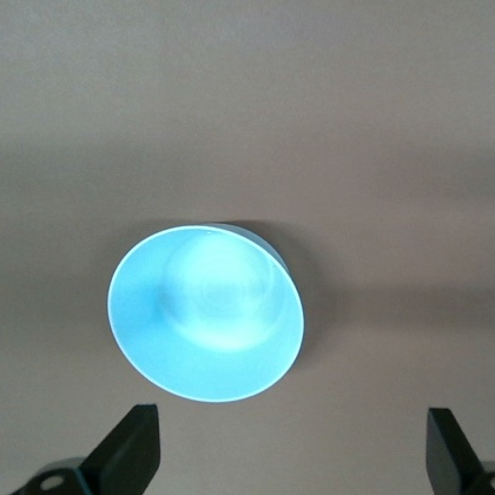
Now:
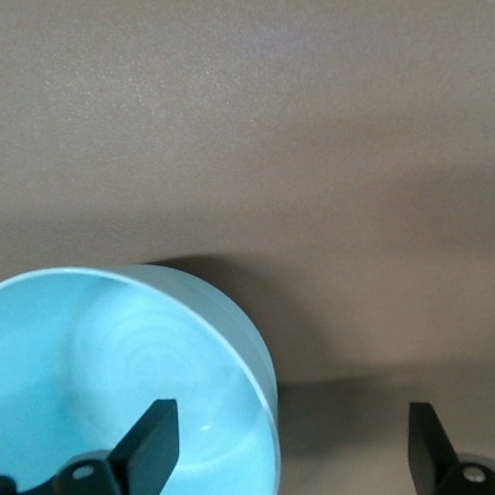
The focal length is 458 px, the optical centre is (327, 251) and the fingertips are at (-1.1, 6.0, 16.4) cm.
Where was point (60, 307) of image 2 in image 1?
[170, 244]
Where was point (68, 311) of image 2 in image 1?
[172, 247]
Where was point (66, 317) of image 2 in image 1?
[169, 250]
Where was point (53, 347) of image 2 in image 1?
[158, 267]
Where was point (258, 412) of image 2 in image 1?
[280, 313]
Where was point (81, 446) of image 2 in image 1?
[166, 327]
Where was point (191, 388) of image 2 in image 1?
[241, 296]
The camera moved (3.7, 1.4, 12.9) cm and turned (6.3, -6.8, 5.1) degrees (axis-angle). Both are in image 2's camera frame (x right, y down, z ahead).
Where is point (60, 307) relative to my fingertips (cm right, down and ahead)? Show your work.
Match in image 1: (170, 244)
Lens distortion: small
Without the rotation = (170, 244) rotated by (-6.3, 6.8, -5.1) degrees = (230, 305)
Disparity in x = 230 - 60 = 170 px
Pixels from centre = 230 - 327 = -97 px
Depth = (focal length * move right - pixels from centre * move ahead) / disparity = (458 * 3.7 - (-97) * 12.9) / 170 = (1694.6 - (-1251.3)) / 170 = 2945.9 / 170 = 17.3 cm
Right of the camera = (x - centre x) * depth / focal length = (60 - 327) * 17.3 / 458 = -10.1 cm
Down from the camera = (y - centre y) * depth / focal length = (307 - 251) * 17.3 / 458 = 2.1 cm
Offset = (right, down, depth) - fingertips = (-10.1, 2.1, 17.3) - (-1.1, 6.0, 16.4) = (-9.0, -3.9, 0.9) cm
Would the fingertips close on that exact spot? no
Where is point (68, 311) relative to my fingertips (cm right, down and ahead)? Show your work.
Match in image 1: (172, 247)
Lens distortion: small
Without the rotation = (172, 247) rotated by (-6.3, 6.8, -5.1) degrees = (232, 308)
Disparity in x = 232 - 68 = 164 px
Pixels from centre = 232 - 327 = -95 px
Depth = (focal length * move right - pixels from centre * move ahead) / disparity = (458 * 3.7 - (-95) * 12.9) / 164 = (1694.6 - (-1225.5)) / 164 = 2920.1 / 164 = 17.8 cm
Right of the camera = (x - centre x) * depth / focal length = (68 - 327) * 17.8 / 458 = -10.1 cm
Down from the camera = (y - centre y) * depth / focal length = (311 - 251) * 17.8 / 458 = 2.3 cm
Offset = (right, down, depth) - fingertips = (-10.1, 2.3, 17.8) - (-1.1, 6.0, 16.4) = (-9.0, -3.7, 1.4) cm
Would the fingertips close on that exact spot? no
